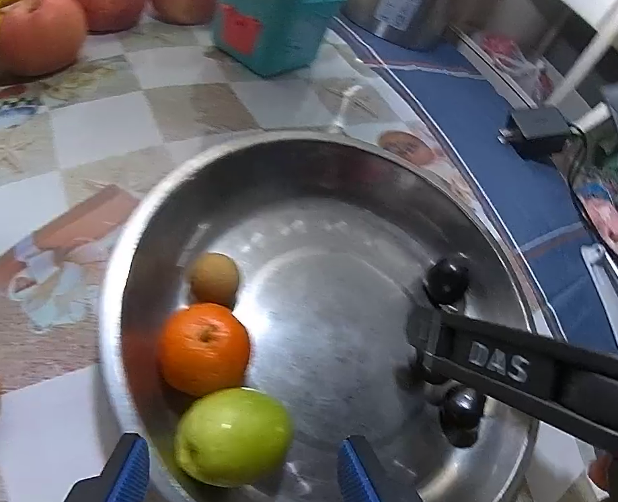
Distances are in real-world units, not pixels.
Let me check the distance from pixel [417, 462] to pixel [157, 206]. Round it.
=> roughly 18 centimeters
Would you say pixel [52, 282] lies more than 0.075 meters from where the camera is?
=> yes
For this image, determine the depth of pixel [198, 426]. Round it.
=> roughly 13 centimeters
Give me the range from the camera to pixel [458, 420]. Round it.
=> roughly 19 centimeters
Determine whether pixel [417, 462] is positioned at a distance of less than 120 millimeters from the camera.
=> no
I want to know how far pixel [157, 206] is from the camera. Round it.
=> roughly 18 centimeters
